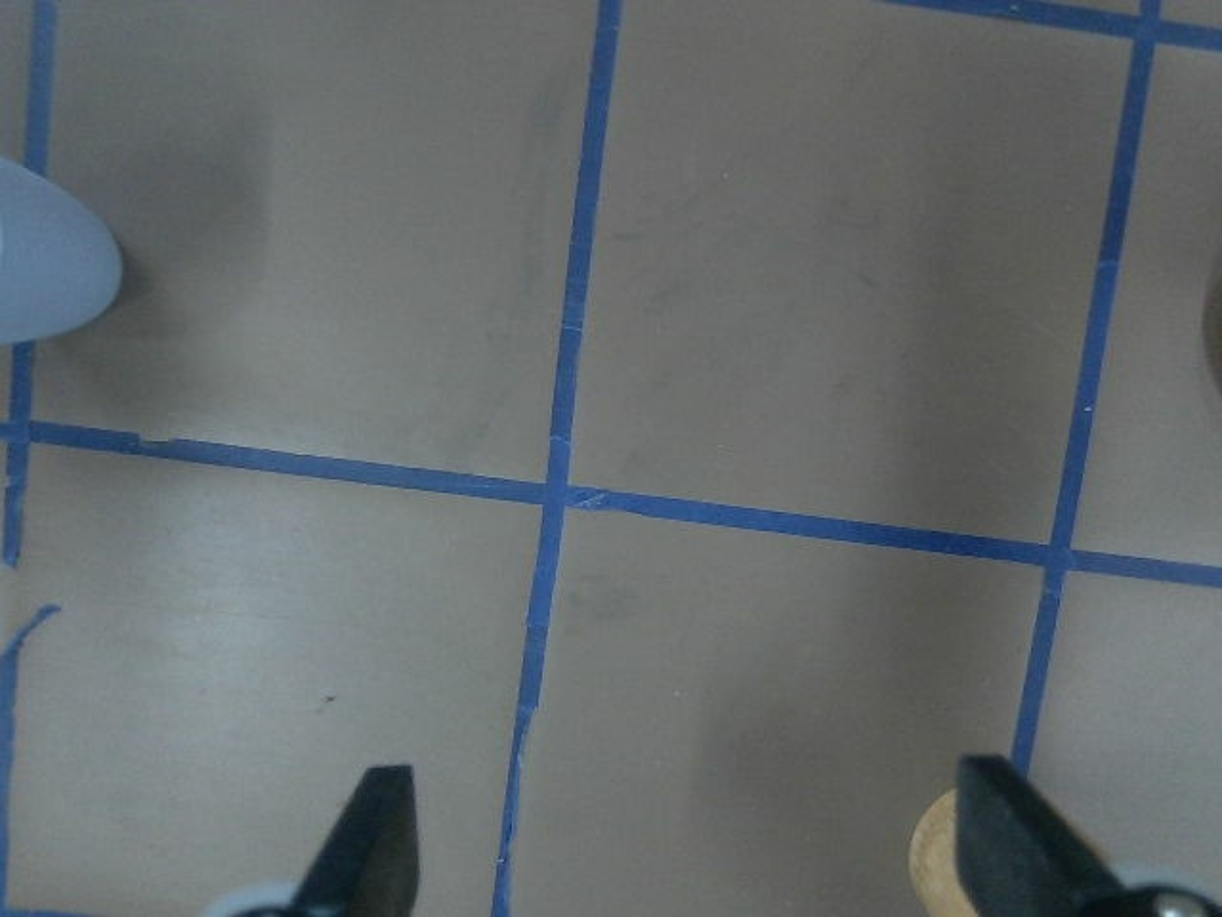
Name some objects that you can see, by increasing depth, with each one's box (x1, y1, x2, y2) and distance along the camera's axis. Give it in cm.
1. light blue cup: [0, 159, 122, 344], 33.5 cm
2. brown round object: [909, 791, 978, 917], 38.1 cm

